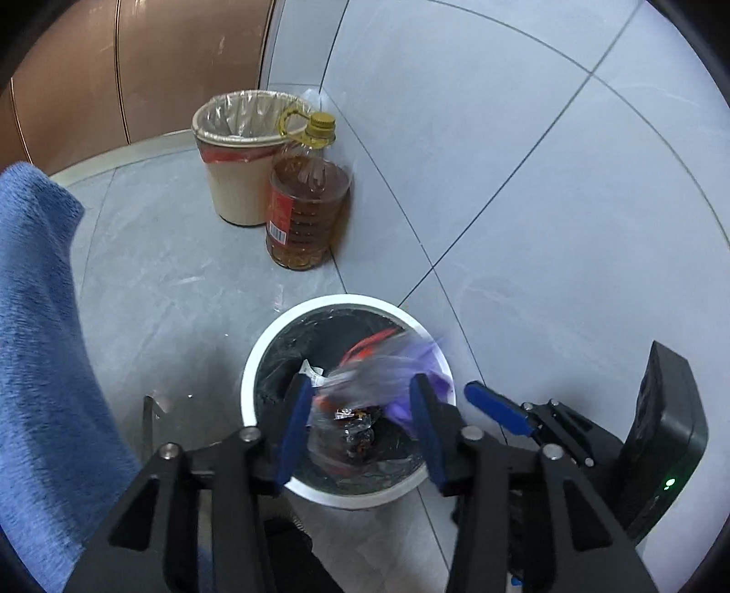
Input: Point to a white-rimmed bin.
Output: (255,365)
Input: What distance separates the lined bin at (237,155) from the camera (inches)?
Output: 17.0 inches.
Input: I'm trying to tell which is farther from the camera, the surface at (202,514) or the surface at (424,421).
Output: Farther: the surface at (202,514)
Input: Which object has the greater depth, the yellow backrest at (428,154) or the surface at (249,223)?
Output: I can't answer that: there isn't a yellow backrest in the photo.
Input: Point to the tiled wall.
Output: (524,159)
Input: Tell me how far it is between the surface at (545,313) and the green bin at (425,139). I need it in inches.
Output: I'd need a view that shows the green bin, and this one doesn't.
